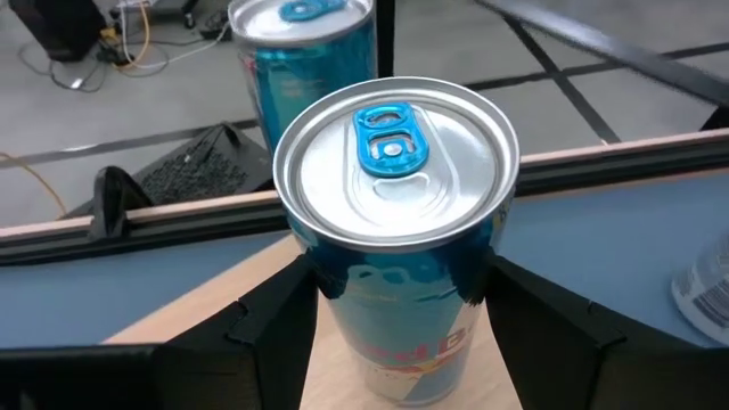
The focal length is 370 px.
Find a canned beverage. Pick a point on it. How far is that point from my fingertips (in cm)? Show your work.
Where the fingertips would meet: pixel (402, 273), depth ≈ 11.0 cm
Canned beverage: pixel (395, 160), depth ≈ 8.4 cm
Forward = object depth - fingertip depth = 8.4 - 11.0 = -2.6 cm
Right of the fingertips ≈ -0.4 cm
Down from the fingertips ≈ -3.0 cm
Distance = √(forward² + right² + down²) = √((-2.6)² + (-0.4)² + (-3.0)²) = 4.0 cm
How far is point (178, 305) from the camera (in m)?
0.20
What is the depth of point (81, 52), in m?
2.30
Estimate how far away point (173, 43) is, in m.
2.38
